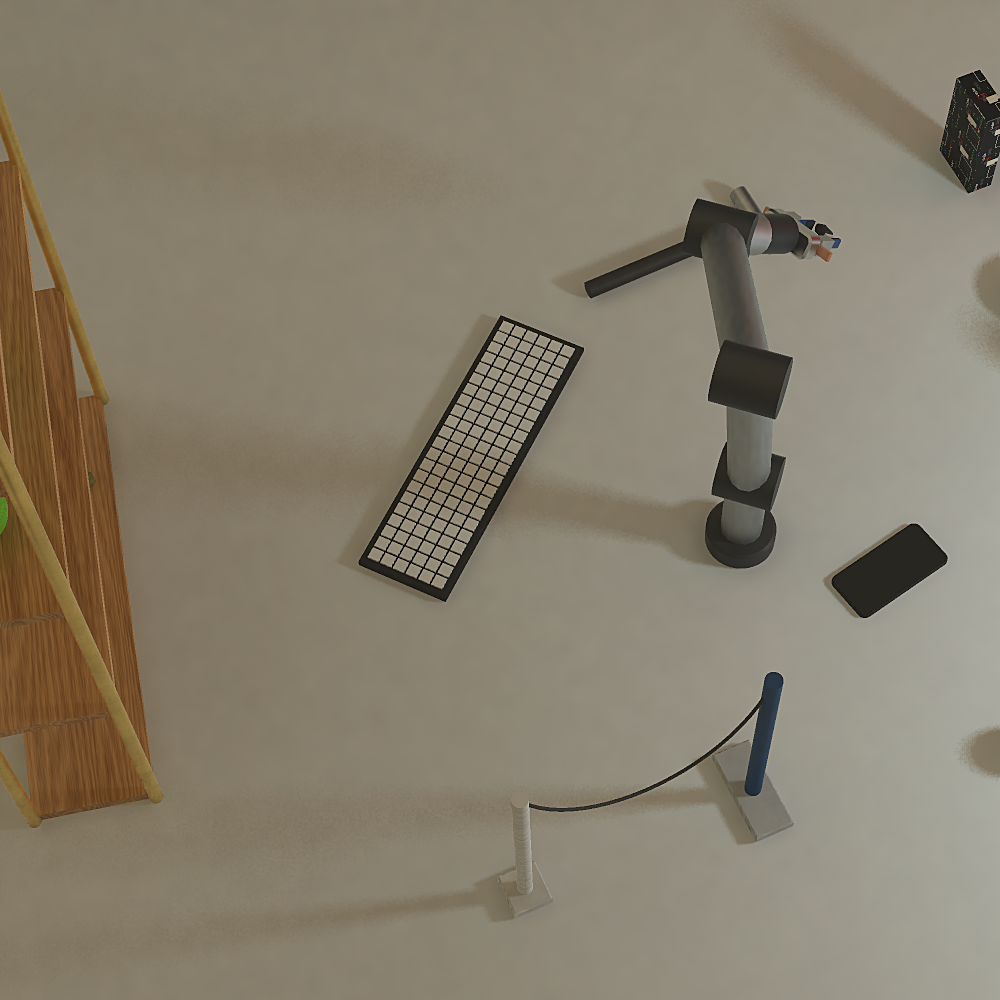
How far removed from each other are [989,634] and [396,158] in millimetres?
1122

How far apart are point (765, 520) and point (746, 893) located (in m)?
0.507

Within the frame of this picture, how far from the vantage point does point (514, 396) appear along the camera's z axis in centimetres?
305.4

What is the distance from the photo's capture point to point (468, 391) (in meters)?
3.060

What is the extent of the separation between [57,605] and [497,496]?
814 millimetres

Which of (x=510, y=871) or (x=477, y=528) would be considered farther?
(x=477, y=528)

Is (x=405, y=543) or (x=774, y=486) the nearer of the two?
(x=774, y=486)

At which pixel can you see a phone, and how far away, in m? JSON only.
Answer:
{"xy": [889, 570], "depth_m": 2.918}

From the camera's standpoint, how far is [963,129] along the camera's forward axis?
3.153 meters

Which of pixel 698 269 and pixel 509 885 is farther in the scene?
pixel 698 269

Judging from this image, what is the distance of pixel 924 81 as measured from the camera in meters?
3.320

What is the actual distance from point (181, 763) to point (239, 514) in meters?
0.366

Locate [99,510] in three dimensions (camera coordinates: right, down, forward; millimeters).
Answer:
(-543, 14, 2987)

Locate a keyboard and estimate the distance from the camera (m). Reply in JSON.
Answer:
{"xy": [471, 458], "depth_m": 3.008}

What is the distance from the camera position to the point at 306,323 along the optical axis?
10.310 ft

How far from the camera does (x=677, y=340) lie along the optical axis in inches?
122.47

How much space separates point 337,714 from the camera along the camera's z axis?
285.0 centimetres

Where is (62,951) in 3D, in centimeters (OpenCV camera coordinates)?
(-53.8, 55.5, 270.9)

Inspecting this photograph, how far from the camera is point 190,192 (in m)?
3.260
